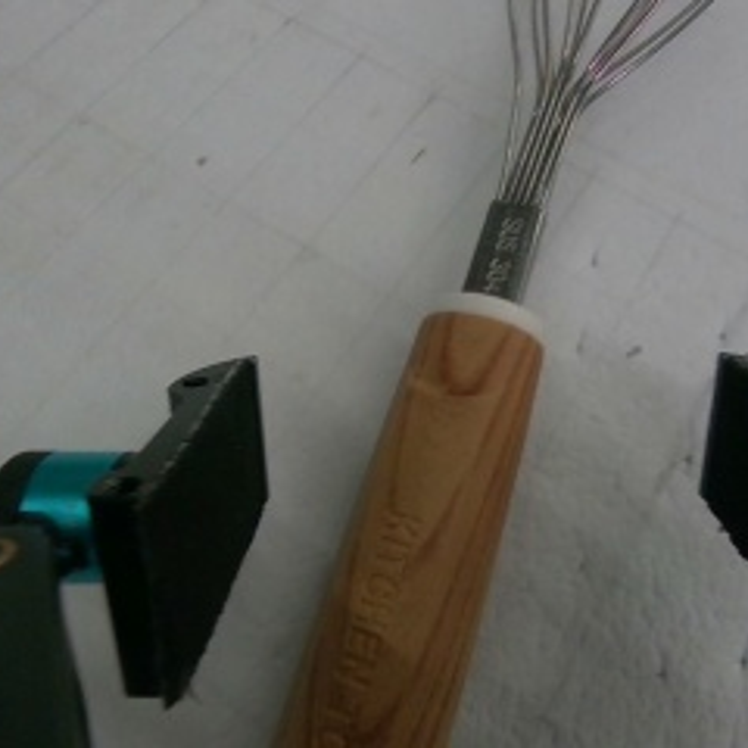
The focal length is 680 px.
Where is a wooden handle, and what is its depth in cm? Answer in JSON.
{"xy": [378, 677], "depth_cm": 8.8}
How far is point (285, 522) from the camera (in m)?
0.11
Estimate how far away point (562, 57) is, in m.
0.15
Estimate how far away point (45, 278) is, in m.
0.12
